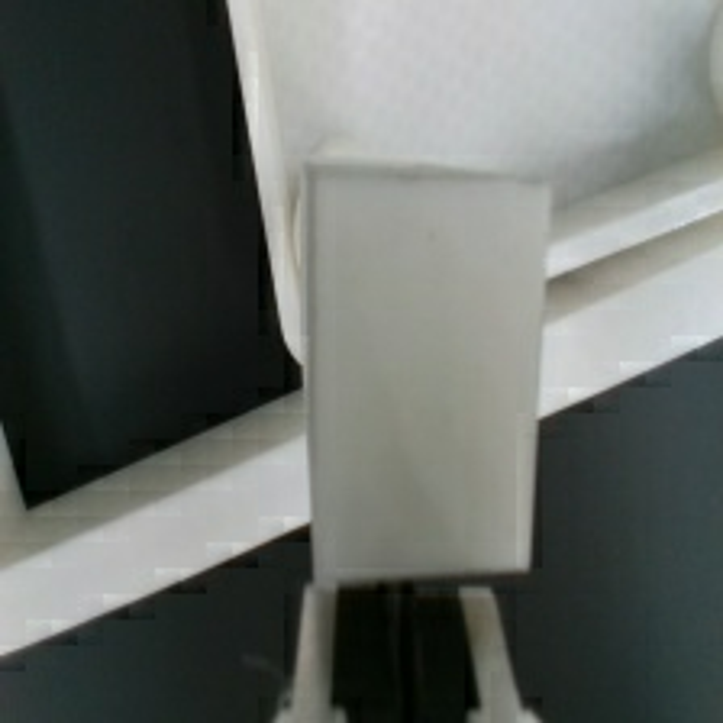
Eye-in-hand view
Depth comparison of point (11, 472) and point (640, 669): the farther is point (640, 669).
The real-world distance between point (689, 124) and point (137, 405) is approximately twenty-three centimetres.
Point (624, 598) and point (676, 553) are three centimetres apart.
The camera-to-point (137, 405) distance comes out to twenty-two centimetres.
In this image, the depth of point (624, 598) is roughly twenty-five centimetres.
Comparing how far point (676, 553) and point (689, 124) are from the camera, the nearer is point (689, 124).
